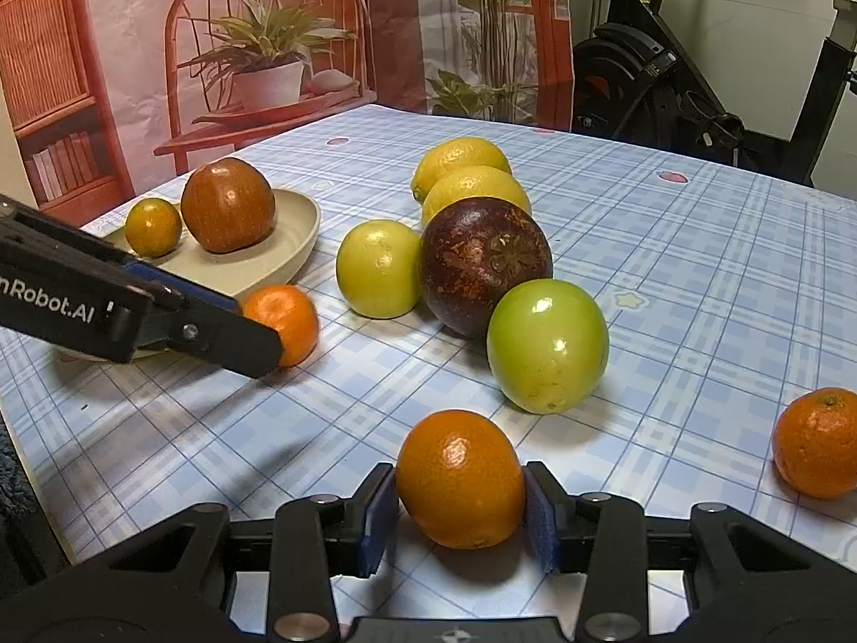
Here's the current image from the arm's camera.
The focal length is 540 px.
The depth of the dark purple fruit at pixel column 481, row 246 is 20.6 cm.
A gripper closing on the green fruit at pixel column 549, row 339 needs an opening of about 4.3 cm.
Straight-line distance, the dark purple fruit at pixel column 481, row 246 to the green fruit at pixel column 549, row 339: 5.1 cm.
